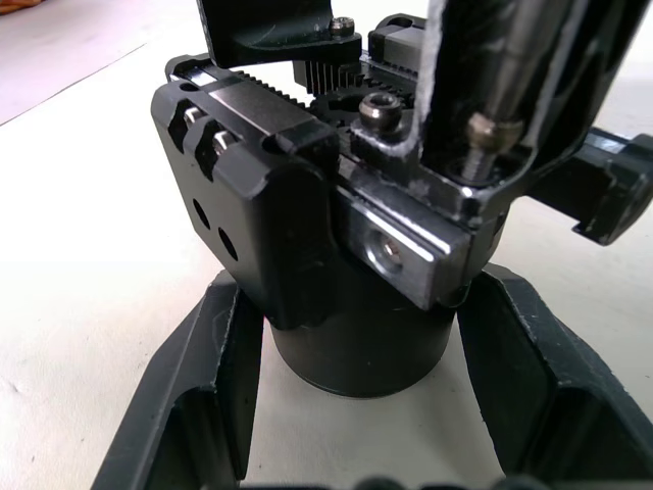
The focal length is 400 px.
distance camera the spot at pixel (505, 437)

About 69 millimeters.

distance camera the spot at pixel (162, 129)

About 72 millimeters.

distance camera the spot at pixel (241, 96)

About 68 millimeters.

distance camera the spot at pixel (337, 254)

About 63 millimeters.

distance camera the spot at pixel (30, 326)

About 120 millimeters.

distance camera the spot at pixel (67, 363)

About 110 millimeters.

